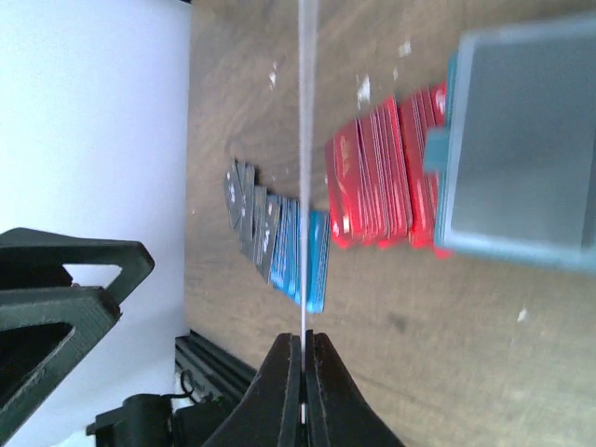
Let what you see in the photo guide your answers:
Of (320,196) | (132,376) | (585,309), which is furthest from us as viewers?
(132,376)

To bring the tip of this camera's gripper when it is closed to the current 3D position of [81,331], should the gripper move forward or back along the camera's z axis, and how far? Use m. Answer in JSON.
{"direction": "forward", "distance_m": 0.036}

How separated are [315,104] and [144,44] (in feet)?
1.873

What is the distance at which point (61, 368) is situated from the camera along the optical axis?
0.444ft

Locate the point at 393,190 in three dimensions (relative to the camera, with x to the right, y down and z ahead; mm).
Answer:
(63, -21, 234)

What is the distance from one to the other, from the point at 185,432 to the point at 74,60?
659 millimetres

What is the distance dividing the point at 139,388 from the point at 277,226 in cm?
53.8

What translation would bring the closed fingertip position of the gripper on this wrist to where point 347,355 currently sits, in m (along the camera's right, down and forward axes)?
(0.039, 0.068, 0.187)

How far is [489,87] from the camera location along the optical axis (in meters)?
0.155

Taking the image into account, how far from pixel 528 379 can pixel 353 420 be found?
16.0 cm

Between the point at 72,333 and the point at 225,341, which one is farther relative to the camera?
the point at 225,341

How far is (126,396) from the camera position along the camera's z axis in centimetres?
68.1

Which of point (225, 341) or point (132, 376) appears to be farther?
point (132, 376)

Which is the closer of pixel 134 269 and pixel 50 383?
pixel 50 383

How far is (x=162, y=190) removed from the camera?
734 mm

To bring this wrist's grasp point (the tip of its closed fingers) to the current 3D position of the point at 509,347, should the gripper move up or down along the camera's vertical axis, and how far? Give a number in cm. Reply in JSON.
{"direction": "down", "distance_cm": 2.7}

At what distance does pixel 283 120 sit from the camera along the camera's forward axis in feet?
1.250

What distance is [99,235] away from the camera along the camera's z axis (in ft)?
2.203

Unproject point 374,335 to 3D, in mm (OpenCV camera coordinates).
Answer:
(56, 80, 258)

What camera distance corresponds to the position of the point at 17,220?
60.9 centimetres

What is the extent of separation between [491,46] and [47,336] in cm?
23.6

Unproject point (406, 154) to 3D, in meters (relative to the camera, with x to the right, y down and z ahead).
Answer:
(0.069, -0.043, 0.227)

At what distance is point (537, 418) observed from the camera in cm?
16.7

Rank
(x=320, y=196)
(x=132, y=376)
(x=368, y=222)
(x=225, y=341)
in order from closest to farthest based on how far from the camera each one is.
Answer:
(x=368, y=222), (x=320, y=196), (x=225, y=341), (x=132, y=376)

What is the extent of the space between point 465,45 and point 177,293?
0.696m

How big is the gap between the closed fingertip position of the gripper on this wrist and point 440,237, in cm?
10.3

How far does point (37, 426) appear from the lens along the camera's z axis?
60.5cm
